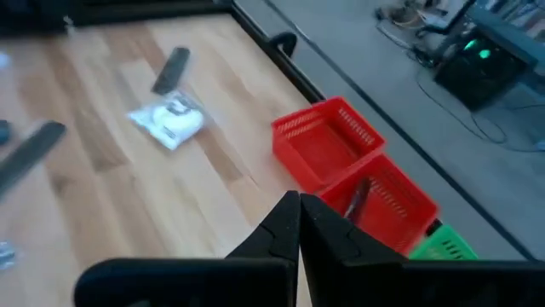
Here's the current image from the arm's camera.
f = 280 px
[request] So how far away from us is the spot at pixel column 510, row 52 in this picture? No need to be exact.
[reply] 235cm
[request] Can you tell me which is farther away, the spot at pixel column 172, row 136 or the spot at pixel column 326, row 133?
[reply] The spot at pixel column 326, row 133
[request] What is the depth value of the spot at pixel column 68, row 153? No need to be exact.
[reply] 34cm
